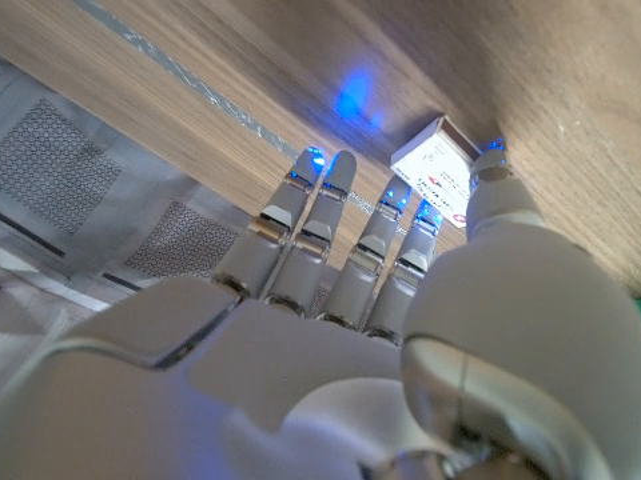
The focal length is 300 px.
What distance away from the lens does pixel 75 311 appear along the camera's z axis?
39.2cm

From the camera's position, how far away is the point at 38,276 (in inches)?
15.38

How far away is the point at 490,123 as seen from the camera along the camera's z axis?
0.383 feet

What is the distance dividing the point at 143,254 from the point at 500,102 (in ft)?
1.43

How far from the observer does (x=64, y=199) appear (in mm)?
425

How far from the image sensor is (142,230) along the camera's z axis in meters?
0.43

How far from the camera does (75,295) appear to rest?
39.3cm

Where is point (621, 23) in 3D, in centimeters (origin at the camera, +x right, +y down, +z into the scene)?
(8.0, -5.3, 7.1)

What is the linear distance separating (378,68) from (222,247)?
1.208 ft

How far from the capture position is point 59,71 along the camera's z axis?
347 millimetres

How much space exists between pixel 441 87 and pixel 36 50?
392 millimetres

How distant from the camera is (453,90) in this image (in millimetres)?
115

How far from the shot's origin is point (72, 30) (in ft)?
0.82

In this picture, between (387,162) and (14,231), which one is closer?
(387,162)

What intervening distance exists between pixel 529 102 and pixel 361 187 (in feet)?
0.42

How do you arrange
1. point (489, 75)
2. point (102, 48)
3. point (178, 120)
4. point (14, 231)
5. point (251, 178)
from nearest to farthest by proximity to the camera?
1. point (489, 75)
2. point (102, 48)
3. point (178, 120)
4. point (251, 178)
5. point (14, 231)

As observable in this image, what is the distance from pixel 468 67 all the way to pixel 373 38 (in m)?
0.04

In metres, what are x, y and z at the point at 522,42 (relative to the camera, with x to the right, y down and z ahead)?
(0.064, -0.057, 0.088)

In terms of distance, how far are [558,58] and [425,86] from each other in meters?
0.05

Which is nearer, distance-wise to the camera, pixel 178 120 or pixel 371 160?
pixel 371 160

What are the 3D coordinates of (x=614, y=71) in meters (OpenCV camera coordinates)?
(0.088, -0.047, 0.080)

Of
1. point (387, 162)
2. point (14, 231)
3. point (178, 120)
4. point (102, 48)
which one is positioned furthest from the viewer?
point (14, 231)

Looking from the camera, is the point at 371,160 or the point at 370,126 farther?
the point at 371,160
